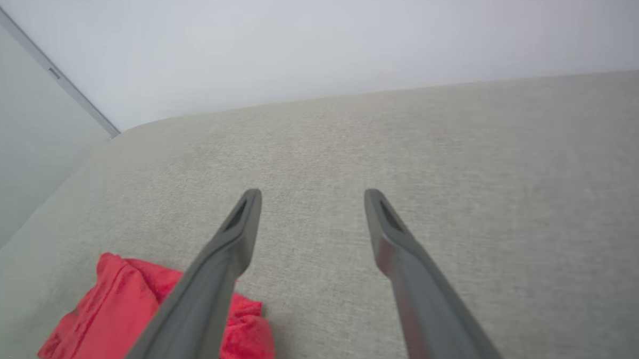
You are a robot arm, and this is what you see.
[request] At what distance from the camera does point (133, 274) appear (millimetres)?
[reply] 224 millimetres.
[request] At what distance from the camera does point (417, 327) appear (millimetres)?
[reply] 63 millimetres.
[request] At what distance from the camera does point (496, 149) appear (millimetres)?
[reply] 257 millimetres.
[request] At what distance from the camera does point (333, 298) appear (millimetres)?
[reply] 199 millimetres.
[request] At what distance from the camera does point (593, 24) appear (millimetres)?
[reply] 388 millimetres.
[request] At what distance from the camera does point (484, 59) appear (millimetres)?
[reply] 469 millimetres.
